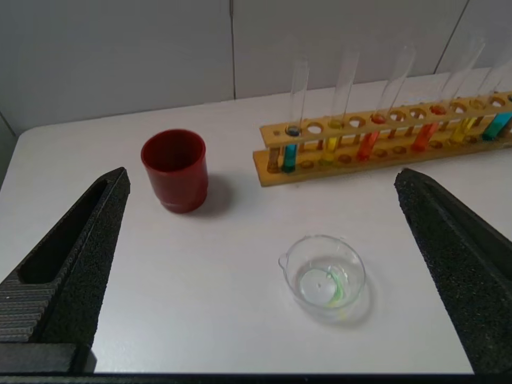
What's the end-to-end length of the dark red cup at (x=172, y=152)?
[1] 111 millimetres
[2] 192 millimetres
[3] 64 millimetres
[1] 111 millimetres
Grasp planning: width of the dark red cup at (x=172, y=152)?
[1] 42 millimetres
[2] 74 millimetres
[2] 74 millimetres
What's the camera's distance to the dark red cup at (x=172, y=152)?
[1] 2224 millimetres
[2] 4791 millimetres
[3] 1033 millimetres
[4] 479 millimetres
[4] 479 millimetres
